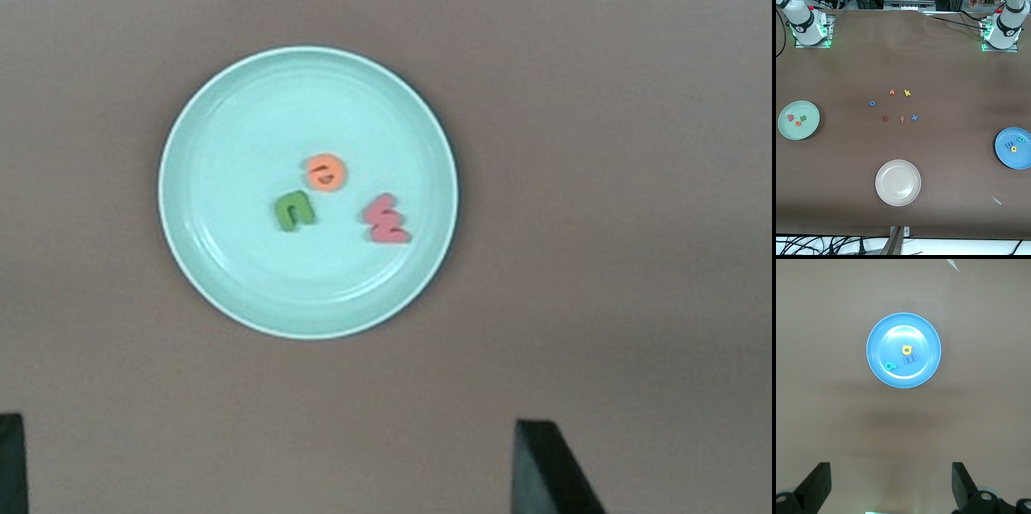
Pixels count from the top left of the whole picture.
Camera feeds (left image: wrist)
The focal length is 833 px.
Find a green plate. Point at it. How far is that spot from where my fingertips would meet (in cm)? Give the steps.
Where the fingertips would meet: at (276, 438), depth ≈ 16.4 cm
Green plate: at (230, 135), depth ≈ 56.5 cm
Forward = object depth - fingertip depth = 56.5 - 16.4 = 40.1 cm
Right of the fingertips ≈ -5.8 cm
Down from the fingertips ≈ -6.0 cm
Straight-line distance = √(forward² + right² + down²) = √(40.1² + (-5.8)² + (-6.0)²) = 41.0 cm
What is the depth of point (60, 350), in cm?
60.6
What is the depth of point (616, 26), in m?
0.55
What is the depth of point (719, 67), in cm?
54.4
